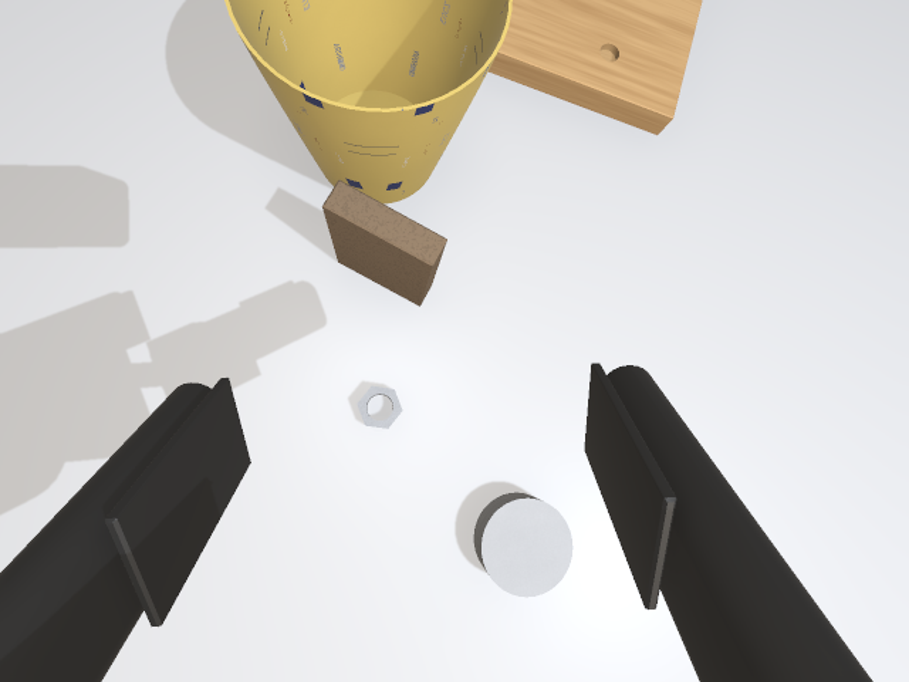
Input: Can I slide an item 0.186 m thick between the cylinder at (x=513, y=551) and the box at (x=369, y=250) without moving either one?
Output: no
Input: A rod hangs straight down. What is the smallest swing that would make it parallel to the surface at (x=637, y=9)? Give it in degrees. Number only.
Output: 90
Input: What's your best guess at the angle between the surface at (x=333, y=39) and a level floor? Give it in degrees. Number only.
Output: 81
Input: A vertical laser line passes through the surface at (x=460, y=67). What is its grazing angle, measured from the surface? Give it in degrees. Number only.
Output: 9
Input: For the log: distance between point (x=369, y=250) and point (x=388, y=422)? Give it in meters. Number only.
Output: 0.083
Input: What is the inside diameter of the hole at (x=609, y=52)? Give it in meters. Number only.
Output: 0.011
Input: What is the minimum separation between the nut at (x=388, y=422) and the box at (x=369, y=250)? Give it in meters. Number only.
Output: 0.045
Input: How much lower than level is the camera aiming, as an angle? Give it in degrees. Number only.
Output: 78
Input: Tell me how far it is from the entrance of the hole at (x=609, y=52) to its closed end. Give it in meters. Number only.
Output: 0.005
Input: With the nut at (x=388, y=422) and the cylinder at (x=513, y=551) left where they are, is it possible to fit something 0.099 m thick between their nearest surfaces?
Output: no
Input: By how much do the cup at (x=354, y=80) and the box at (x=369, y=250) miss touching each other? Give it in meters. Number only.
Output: 0.012
